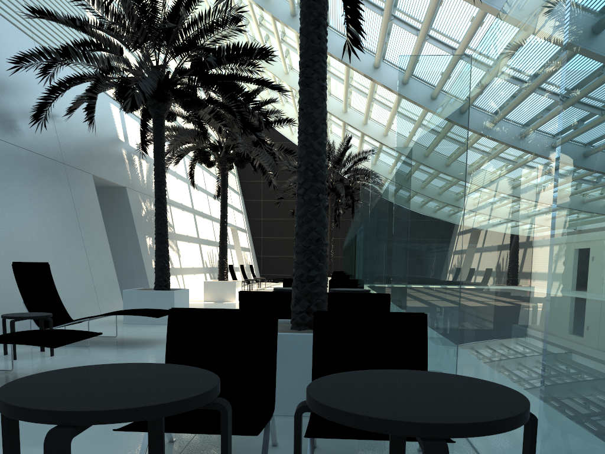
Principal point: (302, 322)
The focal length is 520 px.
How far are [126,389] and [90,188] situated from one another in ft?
37.9

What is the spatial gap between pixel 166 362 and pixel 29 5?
11.2 m

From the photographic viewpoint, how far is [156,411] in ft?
4.70

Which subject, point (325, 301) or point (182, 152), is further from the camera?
point (182, 152)

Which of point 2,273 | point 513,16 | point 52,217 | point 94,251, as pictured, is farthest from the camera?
point 94,251

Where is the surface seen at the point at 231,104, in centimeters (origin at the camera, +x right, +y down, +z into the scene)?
(-131, -403, 950)

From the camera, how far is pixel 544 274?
227 cm

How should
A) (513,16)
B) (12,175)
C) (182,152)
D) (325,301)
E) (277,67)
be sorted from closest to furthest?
(513,16) < (325,301) < (12,175) < (182,152) < (277,67)

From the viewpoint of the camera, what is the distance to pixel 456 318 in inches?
150

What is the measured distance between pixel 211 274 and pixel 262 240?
13561 mm

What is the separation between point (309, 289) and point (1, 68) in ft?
27.8

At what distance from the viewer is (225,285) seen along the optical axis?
15786 millimetres

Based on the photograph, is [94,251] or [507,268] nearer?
[507,268]

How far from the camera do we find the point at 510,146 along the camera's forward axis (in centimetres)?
276

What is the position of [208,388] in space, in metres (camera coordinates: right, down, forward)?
(-0.30, 0.21, 1.63)

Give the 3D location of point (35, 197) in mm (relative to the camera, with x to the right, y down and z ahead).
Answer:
(-4909, -2313, 9479)

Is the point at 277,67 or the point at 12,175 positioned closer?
the point at 12,175

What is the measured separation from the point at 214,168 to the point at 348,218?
10.6 metres

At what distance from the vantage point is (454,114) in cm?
366

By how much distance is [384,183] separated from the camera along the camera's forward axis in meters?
6.50

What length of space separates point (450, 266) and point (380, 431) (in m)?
2.69

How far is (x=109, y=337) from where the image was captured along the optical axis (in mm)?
8006

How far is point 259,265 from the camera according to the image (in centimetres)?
3482
